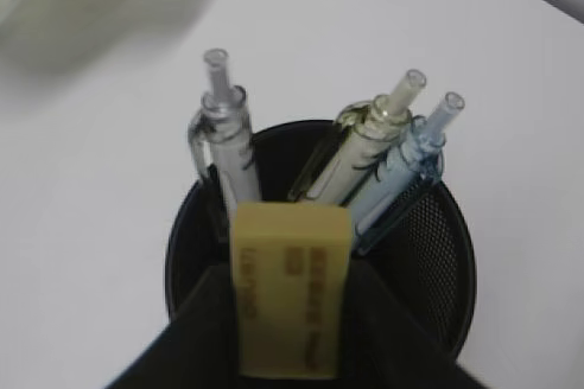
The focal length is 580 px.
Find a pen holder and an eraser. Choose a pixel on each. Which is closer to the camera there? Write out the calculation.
Pen holder: pixel (421, 261), depth ≈ 18.4 cm
Eraser: pixel (290, 247), depth ≈ 10.4 cm
Depths: 10.4 < 18.4
Closer: eraser
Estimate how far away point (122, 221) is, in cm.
24.4
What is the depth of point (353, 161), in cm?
14.9
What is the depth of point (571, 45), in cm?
28.6
